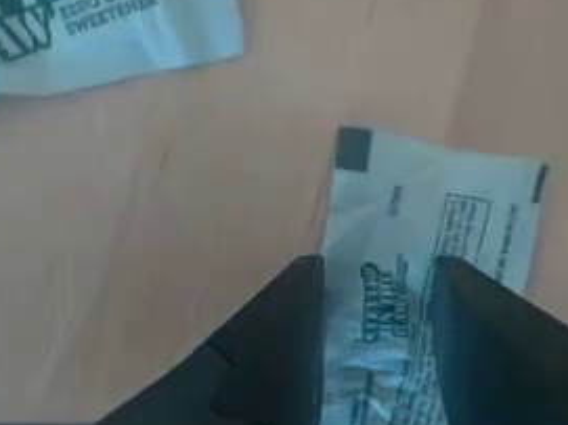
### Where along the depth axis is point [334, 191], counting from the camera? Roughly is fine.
Approx. 0.11 m.

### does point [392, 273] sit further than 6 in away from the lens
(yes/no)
No.

